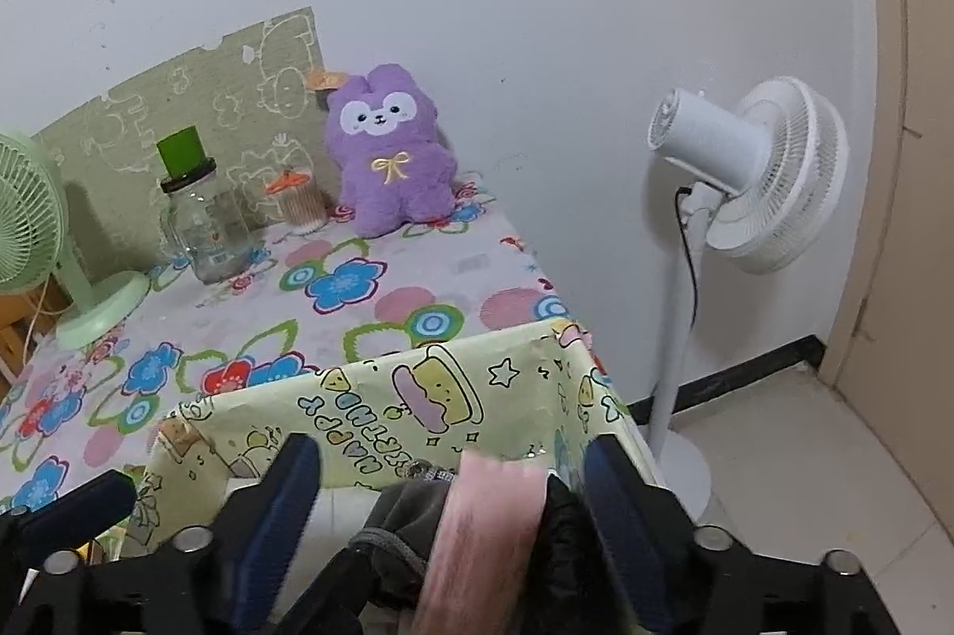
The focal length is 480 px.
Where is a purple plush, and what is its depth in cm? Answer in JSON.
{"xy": [382, 123], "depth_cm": 52.4}
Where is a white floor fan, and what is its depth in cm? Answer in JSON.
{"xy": [766, 162], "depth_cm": 50.8}
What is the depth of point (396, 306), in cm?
42.5
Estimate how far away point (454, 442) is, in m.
0.229
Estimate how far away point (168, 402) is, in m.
0.377
